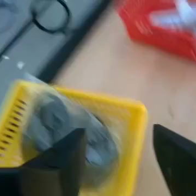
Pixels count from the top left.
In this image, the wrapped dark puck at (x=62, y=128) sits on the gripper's left.
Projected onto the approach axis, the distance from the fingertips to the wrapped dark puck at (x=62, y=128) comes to 68 mm.
